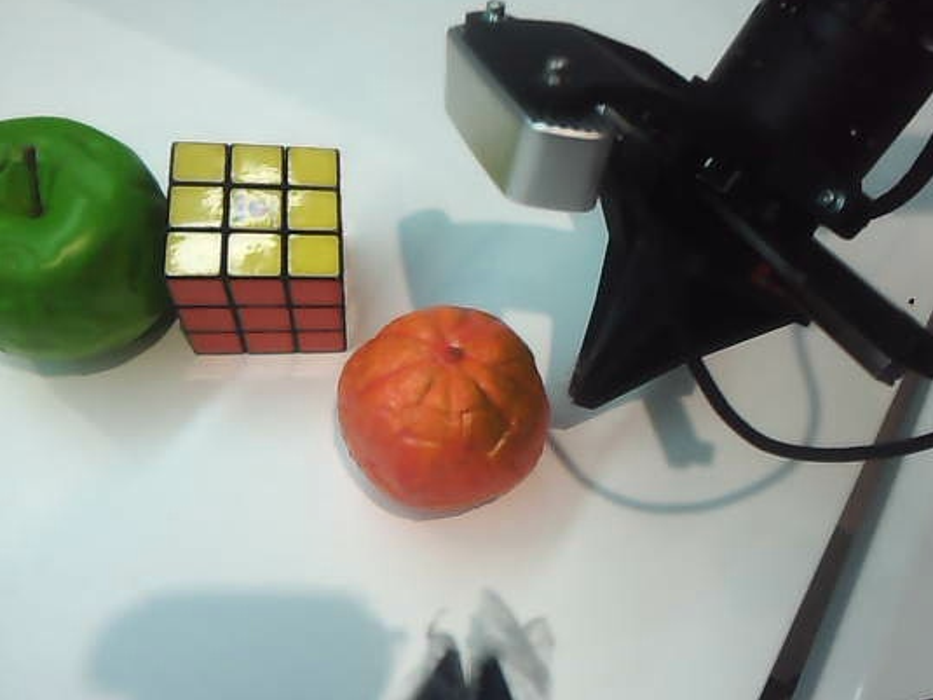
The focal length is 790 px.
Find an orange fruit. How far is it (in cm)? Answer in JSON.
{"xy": [445, 411], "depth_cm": 25.0}
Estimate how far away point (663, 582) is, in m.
0.310
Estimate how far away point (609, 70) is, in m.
0.187
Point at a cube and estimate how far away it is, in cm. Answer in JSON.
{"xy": [255, 210], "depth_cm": 27.5}
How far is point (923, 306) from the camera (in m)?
0.398
